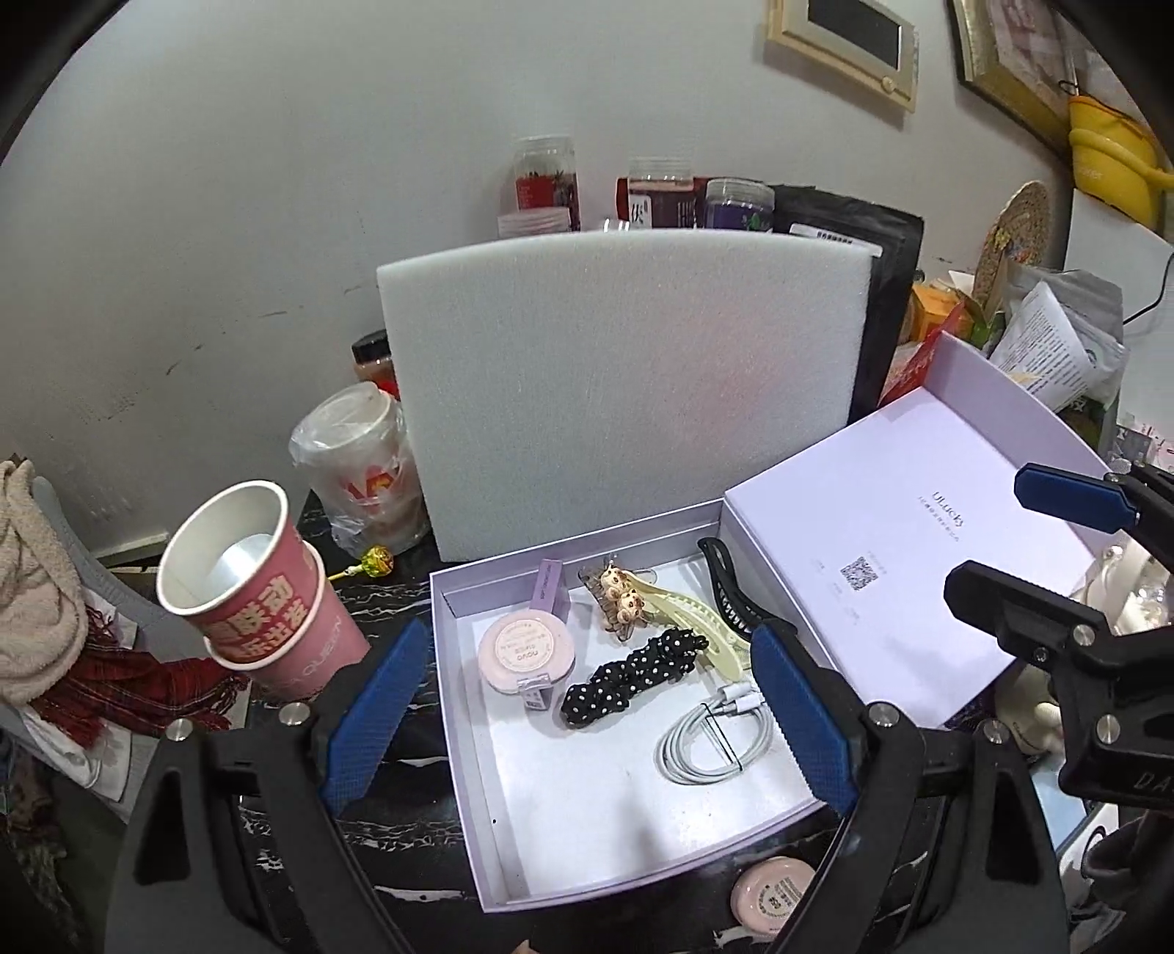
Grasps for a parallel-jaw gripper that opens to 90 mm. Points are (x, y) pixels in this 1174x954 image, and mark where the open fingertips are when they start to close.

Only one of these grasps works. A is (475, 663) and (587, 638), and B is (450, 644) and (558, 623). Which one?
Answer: A

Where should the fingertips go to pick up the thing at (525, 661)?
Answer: [[477, 692], [588, 644]]

